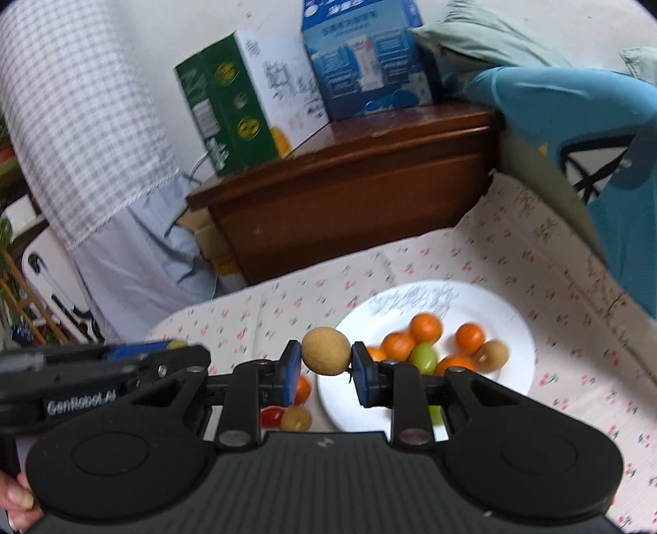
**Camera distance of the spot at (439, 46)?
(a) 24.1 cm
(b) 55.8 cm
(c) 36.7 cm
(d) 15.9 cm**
(c) 36.7 cm

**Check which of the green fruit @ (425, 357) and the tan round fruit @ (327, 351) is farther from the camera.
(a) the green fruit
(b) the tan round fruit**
(a) the green fruit

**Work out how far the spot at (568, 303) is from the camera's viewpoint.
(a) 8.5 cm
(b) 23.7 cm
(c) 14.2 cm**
(b) 23.7 cm

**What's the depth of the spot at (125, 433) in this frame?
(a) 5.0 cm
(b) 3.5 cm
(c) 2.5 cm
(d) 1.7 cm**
(a) 5.0 cm

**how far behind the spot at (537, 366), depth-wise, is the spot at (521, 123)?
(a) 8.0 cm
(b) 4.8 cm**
(b) 4.8 cm

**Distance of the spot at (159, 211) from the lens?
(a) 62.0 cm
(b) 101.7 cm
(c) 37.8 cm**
(a) 62.0 cm

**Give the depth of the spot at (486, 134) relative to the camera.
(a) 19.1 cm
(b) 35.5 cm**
(b) 35.5 cm

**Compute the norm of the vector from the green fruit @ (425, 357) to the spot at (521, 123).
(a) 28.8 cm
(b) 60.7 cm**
(a) 28.8 cm

